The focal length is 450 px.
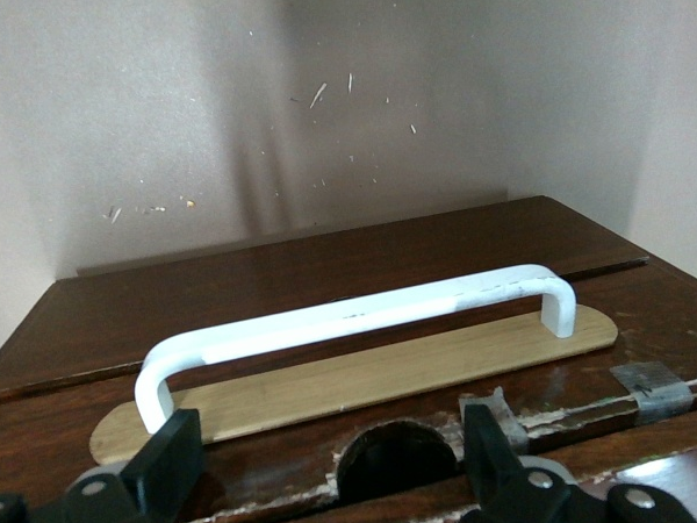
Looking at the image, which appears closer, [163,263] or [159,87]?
[159,87]

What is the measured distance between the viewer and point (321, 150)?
0.937 feet

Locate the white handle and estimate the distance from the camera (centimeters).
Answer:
(351,316), 15.9 centimeters

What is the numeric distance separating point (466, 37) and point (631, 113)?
0.461 ft

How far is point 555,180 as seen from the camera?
1.077 ft

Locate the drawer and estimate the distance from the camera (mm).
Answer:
(363, 380), 171 mm

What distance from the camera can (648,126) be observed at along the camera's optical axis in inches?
12.75

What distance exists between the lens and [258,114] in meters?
0.269

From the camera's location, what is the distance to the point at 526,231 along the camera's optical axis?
0.275 m

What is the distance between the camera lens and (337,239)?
29.7cm

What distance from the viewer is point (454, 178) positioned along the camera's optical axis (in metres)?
0.312

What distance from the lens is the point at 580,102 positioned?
0.306 meters

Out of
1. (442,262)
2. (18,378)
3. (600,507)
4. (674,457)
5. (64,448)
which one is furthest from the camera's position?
(442,262)

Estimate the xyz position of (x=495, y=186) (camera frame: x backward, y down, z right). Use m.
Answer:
(-0.321, -0.054, 0.105)

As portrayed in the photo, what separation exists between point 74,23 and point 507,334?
0.262 meters

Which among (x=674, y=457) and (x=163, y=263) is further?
(x=163, y=263)

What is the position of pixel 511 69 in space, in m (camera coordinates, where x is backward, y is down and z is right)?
(-0.287, -0.124, 0.105)

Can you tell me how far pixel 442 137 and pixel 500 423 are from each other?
203mm

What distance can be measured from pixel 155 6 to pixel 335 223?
0.160 meters
